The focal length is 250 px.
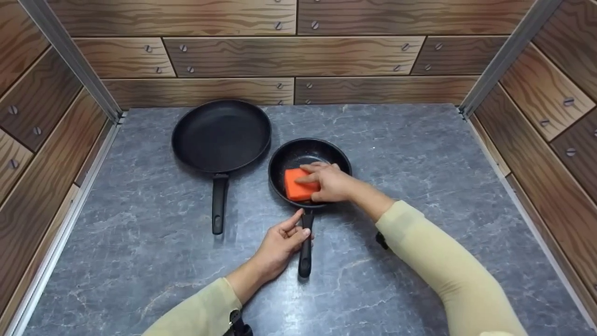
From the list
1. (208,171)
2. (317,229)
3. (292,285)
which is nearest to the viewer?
(292,285)

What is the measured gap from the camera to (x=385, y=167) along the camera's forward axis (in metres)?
0.712

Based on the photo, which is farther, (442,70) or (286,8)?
(442,70)

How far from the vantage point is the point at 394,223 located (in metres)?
0.465

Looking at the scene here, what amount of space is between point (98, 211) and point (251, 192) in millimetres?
375

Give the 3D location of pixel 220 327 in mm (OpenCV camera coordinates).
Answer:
(-117, 284, 437)

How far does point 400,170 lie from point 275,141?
36.8cm

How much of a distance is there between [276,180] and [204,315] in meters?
0.346

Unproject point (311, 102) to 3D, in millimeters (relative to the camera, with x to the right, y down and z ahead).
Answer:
(76, -204, 856)

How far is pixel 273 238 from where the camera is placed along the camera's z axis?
1.728 ft

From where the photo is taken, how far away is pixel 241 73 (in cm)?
76.3

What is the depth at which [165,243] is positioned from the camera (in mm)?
582

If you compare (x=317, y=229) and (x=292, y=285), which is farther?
(x=317, y=229)

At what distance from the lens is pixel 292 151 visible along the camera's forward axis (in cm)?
71.1

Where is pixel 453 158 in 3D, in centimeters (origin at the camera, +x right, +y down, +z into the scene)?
(47.8, -1.2, 73.7)

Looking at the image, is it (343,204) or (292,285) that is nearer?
(292,285)

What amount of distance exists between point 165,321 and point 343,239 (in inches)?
15.08

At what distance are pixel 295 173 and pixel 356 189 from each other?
0.188 m

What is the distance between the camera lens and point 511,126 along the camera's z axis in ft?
2.377

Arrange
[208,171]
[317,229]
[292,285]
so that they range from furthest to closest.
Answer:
[208,171] > [317,229] > [292,285]

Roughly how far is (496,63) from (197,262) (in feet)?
3.188

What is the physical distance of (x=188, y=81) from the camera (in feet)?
2.542

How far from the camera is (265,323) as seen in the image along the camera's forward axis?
1.620 ft
